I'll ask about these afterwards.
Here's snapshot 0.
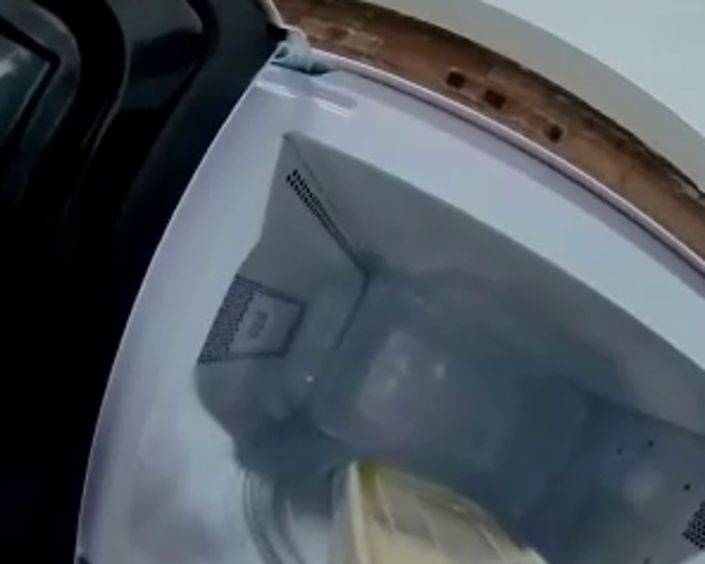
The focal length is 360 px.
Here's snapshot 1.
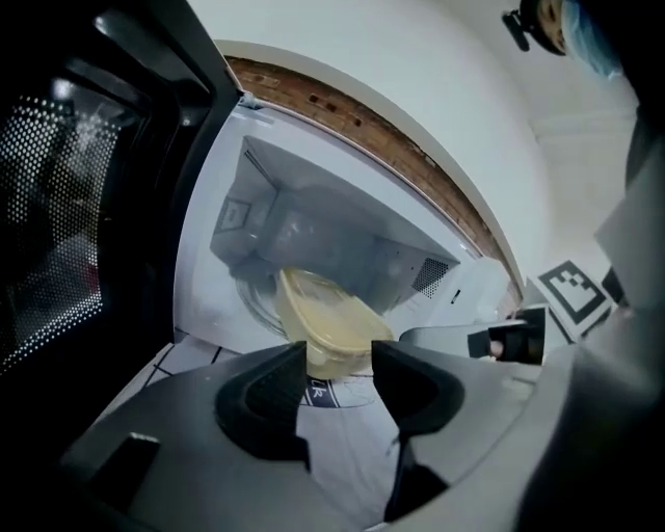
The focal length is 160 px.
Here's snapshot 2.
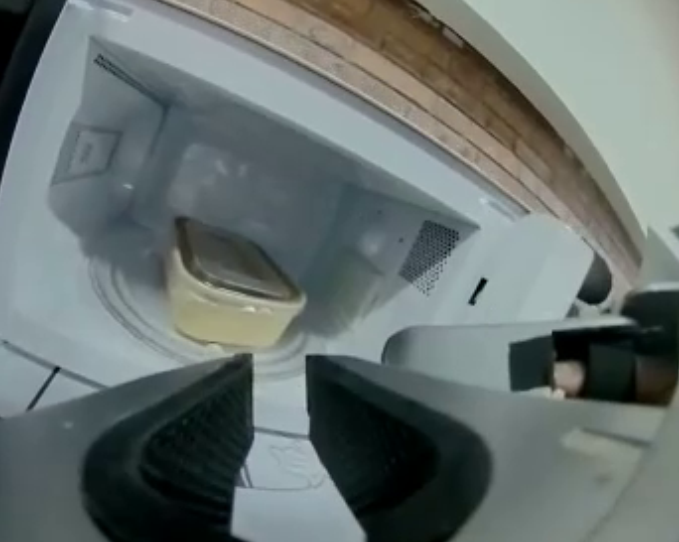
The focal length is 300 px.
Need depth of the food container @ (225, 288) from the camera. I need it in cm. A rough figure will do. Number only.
21
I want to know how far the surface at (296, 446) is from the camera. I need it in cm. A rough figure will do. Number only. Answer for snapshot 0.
28
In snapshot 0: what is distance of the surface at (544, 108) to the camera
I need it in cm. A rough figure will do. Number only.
58
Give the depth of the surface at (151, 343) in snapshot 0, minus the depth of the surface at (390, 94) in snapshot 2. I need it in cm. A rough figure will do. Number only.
-48
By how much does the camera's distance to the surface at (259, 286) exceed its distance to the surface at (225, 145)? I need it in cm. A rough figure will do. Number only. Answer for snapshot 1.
14
